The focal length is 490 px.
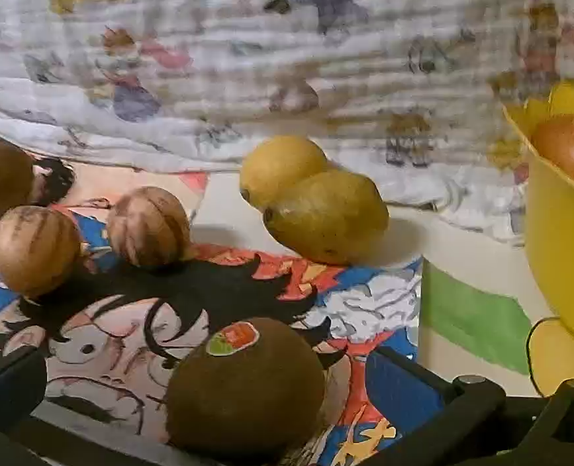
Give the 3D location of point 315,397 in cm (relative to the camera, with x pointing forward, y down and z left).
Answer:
(18.9, 6.5, -1.3)

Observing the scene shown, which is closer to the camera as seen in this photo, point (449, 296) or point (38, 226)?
point (38, 226)

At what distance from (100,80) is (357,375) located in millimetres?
298

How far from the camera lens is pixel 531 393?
8.71 inches

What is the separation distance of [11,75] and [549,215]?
1.414ft

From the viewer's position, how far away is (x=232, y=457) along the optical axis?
0.592 ft

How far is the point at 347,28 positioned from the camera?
12.24 inches

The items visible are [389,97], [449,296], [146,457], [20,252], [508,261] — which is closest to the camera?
[146,457]

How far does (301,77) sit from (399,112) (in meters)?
0.074

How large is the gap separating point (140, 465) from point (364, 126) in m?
0.274

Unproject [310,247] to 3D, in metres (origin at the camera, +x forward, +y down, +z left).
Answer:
(0.288, 0.008, -0.014)

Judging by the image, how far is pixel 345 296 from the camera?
277 mm

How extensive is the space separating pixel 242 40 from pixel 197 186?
0.383 ft

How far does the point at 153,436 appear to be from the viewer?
0.644ft

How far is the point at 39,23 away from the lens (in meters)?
0.345

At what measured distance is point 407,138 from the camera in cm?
35.7

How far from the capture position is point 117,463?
0.573ft

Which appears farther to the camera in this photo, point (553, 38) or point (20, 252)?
point (553, 38)

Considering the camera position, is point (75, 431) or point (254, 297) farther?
point (254, 297)

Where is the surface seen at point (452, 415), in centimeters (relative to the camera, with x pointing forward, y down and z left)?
(8.2, 3.2, -3.1)

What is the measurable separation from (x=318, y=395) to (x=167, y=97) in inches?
10.40

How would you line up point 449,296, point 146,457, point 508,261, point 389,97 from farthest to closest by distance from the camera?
point 389,97, point 508,261, point 449,296, point 146,457

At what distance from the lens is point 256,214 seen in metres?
0.347
